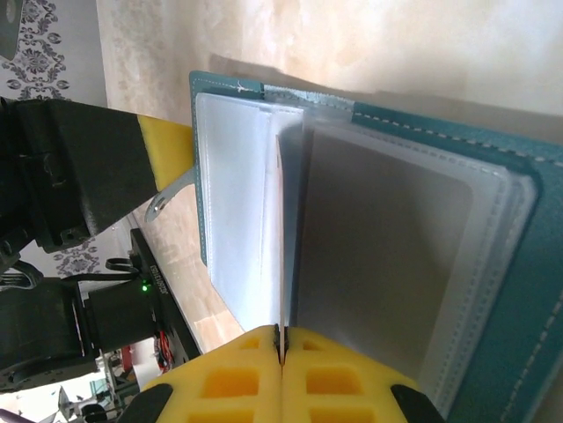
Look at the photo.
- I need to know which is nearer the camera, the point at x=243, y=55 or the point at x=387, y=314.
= point at x=387, y=314
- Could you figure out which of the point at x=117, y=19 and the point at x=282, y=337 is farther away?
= point at x=117, y=19
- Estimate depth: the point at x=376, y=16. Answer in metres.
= 0.083
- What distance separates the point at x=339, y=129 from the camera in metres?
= 0.095
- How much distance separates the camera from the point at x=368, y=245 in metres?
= 0.094
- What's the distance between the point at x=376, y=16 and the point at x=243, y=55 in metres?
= 0.069
